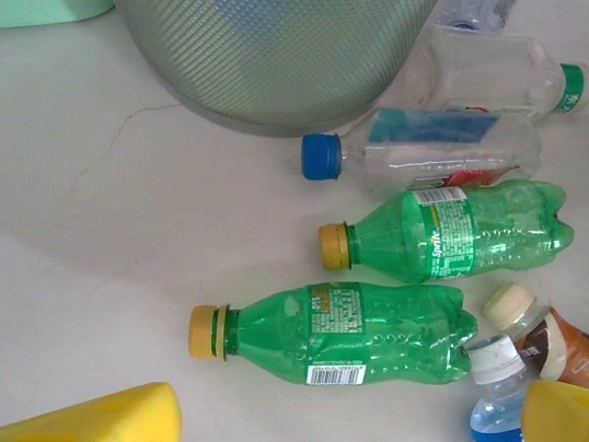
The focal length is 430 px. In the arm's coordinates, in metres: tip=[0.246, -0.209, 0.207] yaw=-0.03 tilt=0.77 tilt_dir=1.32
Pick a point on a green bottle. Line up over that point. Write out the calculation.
Green bottle: pixel (326, 333)
Spot straight below the gripper: (288, 387)
Error right in the picture ~ 0.015 m
Error up in the picture ~ 0.027 m
Picture right, in the arm's axes = (cos(yaw), sin(yaw)) = (cos(-0.03), sin(-0.03)) = (1.000, -0.030)
Picture up, in the arm's axes = (-sin(yaw), cos(yaw)) = (0.030, 1.000)
Move = error right * picture right + error up * picture up = 0.015 * (1.000, -0.030) + 0.027 * (0.030, 1.000) = (0.016, 0.027) m
Target = tip + move = (0.246, -0.209) + (0.016, 0.027) = (0.262, -0.182) m
Length of the move = sqrt(0.016**2 + 0.027**2) = 0.031 m
Lined up before the move (within 0.02 m)? 0.031 >= 0.02, so no
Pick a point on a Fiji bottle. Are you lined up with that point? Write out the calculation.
Fiji bottle: pixel (397, 151)
Spot straight below the gripper: (288, 387)
Error right in the picture ~ 0.062 m
Error up in the picture ~ 0.142 m
Picture right, in the arm's axes = (cos(yaw), sin(yaw)) = (cos(-0.03), sin(-0.03)) = (1.000, -0.030)
Picture up, in the arm's axes = (-sin(yaw), cos(yaw)) = (0.030, 1.000)
Move = error right * picture right + error up * picture up = 0.062 * (1.000, -0.030) + 0.142 * (0.030, 1.000) = (0.066, 0.140) m
Target = tip + move = (0.246, -0.209) + (0.066, 0.140) = (0.312, -0.069) m
Length of the move = sqrt(0.066**2 + 0.140**2) = 0.155 m
Lined up (within 0.02 m)? 0.155 >= 0.02, so no
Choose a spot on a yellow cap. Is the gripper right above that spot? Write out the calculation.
Yellow cap: pixel (332, 234)
Spot straight below the gripper: (288, 387)
Error right in the picture ~ 0.023 m
Error up in the picture ~ 0.092 m
Picture right, in the arm's axes = (cos(yaw), sin(yaw)) = (cos(-0.03), sin(-0.03)) = (1.000, -0.030)
Picture up, in the arm's axes = (-sin(yaw), cos(yaw)) = (0.030, 1.000)
Move = error right * picture right + error up * picture up = 0.023 * (1.000, -0.030) + 0.092 * (0.030, 1.000) = (0.026, 0.091) m
Target = tip + move = (0.246, -0.209) + (0.026, 0.091) = (0.272, -0.118) m
Length of the move = sqrt(0.026**2 + 0.091**2) = 0.095 m
Lined up (within 0.02 m)? 0.095 >= 0.02, so no
